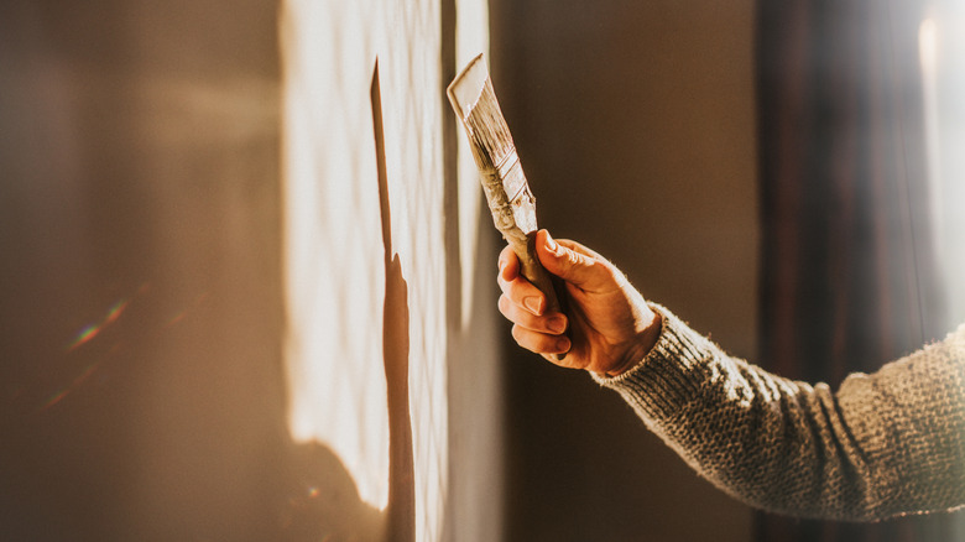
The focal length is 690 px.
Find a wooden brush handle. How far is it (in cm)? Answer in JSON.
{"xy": [538, 276], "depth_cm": 48.8}
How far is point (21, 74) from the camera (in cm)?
20.8
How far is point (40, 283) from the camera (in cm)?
21.2
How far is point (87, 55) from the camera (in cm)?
22.2
